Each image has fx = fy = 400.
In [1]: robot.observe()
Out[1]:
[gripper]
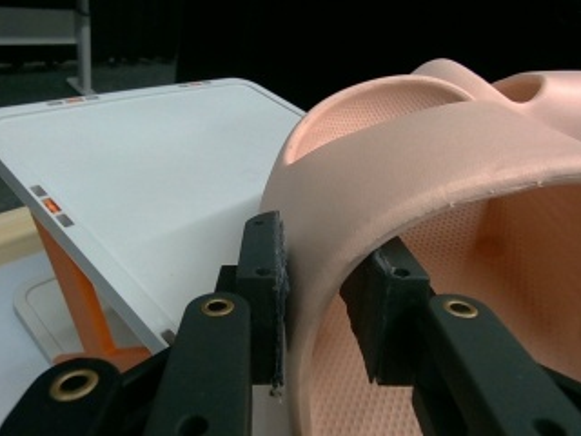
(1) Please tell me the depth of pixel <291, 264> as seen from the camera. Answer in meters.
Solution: 0.095m.
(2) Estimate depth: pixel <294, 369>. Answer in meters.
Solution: 0.085m.
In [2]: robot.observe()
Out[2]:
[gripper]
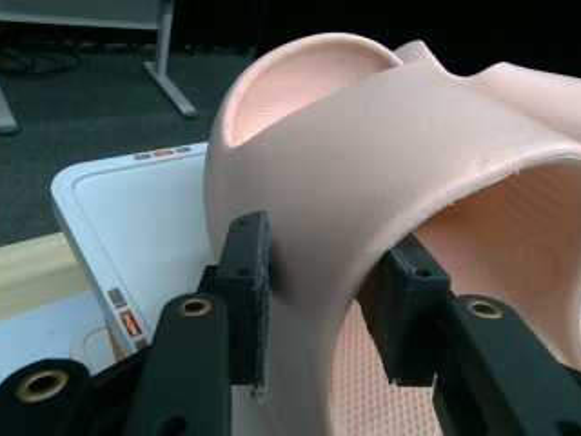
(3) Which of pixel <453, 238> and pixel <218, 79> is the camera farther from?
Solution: Pixel <218, 79>.
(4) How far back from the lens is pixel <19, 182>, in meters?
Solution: 1.253m.
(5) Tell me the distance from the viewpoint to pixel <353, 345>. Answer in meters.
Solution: 0.130m.
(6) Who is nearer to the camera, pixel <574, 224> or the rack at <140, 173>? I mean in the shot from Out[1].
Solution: Pixel <574, 224>.
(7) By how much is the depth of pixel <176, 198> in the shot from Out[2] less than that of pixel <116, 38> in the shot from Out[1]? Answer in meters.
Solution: 1.993m.
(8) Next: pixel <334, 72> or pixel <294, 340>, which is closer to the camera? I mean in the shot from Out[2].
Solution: Pixel <294, 340>.
